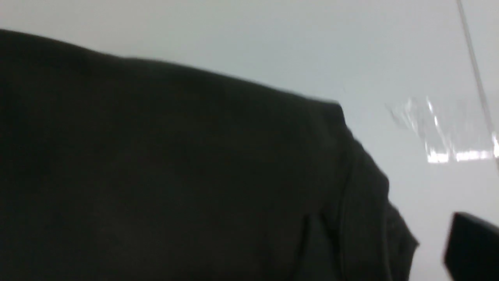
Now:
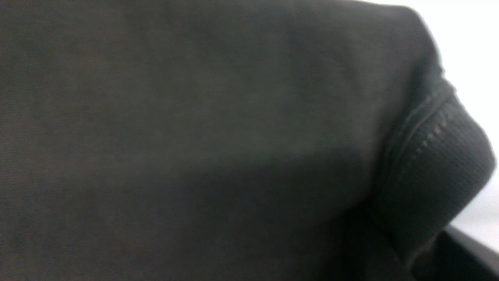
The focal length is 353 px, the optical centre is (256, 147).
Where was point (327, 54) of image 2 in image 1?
[291, 115]
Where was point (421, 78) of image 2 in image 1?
[336, 126]
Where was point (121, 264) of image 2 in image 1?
[176, 227]
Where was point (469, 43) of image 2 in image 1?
[361, 112]
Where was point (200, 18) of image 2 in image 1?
[226, 96]
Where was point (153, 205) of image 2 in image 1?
[198, 192]
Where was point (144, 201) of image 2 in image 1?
[193, 189]
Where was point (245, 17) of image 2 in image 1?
[249, 96]
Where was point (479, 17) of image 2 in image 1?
[365, 100]
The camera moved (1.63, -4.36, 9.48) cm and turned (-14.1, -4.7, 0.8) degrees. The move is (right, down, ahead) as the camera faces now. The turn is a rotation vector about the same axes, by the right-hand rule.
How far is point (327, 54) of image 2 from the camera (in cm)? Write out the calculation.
In image 1: (291, 115)
Lens distortion: small
With the camera's turn undone = (291, 115) rotated by (14.1, 4.7, -0.8) degrees = (322, 22)
Parallax in y = 22 - 54 = -32 px
Pixels from centre = 22 - 147 = -125 px
Depth = (focal length * move down - pixels from centre * move ahead) / parallax = (353 * (-4.36) - (-125) * 9.48) / (-32) = (-1539.08 - (-1185)) / (-32) = -354.08 / (-32) = 11.1 cm
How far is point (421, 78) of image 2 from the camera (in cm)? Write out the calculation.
In image 1: (336, 126)
Lens distortion: small
With the camera's turn undone = (336, 126) rotated by (14.1, 4.7, -0.8) degrees = (371, 33)
Parallax in x = 371 - 421 = -50 px
Pixels from centre = 371 - 256 = 115 px
Depth = (focal length * move right - pixels from centre * move ahead) / parallax = (353 * 1.63 - 115 * 9.48) / (-50) = (575.39 - 1090.2) / (-50) = -514.81 / (-50) = 10.3 cm
